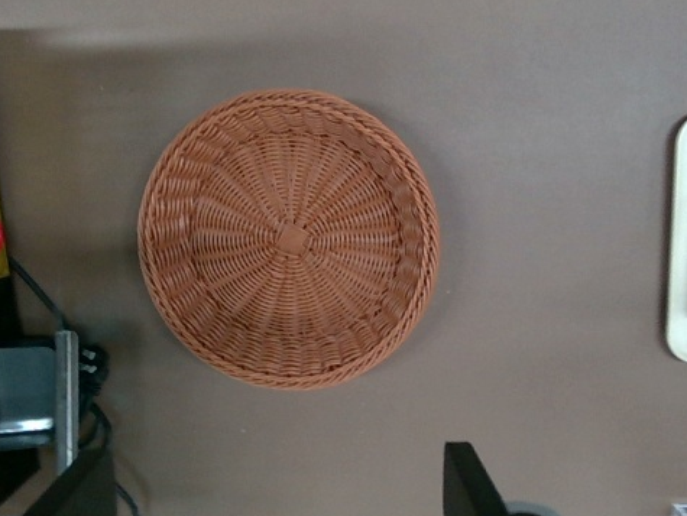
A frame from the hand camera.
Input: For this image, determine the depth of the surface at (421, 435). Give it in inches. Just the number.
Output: 24.8
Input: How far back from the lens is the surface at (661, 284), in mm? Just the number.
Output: 584
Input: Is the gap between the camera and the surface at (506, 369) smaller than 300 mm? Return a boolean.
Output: False
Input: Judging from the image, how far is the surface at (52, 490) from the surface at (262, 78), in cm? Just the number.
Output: 50.6
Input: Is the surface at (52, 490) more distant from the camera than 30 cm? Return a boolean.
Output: False
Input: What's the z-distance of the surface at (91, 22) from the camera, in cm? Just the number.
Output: 57.3
